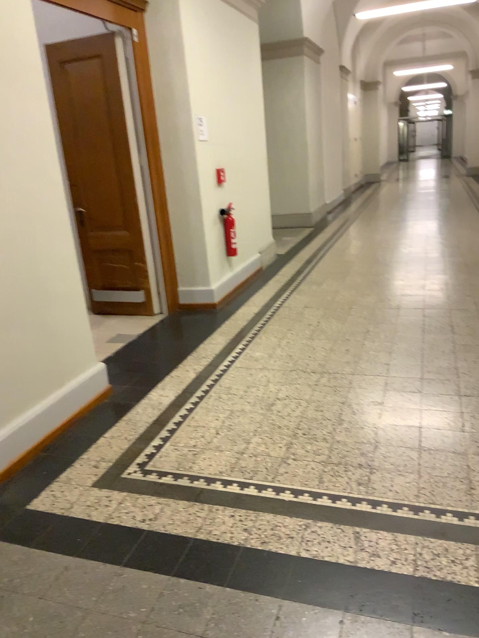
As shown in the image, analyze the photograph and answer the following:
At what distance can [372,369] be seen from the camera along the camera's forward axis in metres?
3.36

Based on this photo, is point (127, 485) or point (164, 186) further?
point (164, 186)

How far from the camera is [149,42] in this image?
14.4ft

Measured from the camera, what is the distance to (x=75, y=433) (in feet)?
9.41

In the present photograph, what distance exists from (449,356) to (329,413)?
1064mm

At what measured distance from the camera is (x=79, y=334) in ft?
10.3

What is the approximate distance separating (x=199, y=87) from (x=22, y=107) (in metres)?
2.47

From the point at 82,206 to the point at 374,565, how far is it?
4.02 meters

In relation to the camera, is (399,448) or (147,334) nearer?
(399,448)

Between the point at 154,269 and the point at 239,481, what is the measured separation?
276 cm

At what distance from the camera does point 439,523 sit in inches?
77.9

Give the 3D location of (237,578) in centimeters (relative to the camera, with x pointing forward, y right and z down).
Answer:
(181, 0, 91)

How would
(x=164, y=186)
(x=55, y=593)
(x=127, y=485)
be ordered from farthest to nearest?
(x=164, y=186) → (x=127, y=485) → (x=55, y=593)

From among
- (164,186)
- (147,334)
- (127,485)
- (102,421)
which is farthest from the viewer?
(164,186)

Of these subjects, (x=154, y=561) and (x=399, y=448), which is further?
(x=399, y=448)

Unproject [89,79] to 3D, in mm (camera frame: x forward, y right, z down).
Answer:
(4410, -1233, -1929)

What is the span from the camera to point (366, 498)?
2162mm

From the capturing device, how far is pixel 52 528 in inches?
84.1

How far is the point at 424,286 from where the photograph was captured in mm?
4957

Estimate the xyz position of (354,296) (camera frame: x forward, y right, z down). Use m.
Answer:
(4.85, 1.06, -0.14)

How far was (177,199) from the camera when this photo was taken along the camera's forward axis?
4785 mm

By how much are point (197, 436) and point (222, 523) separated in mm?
710

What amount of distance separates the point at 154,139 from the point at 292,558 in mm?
3743
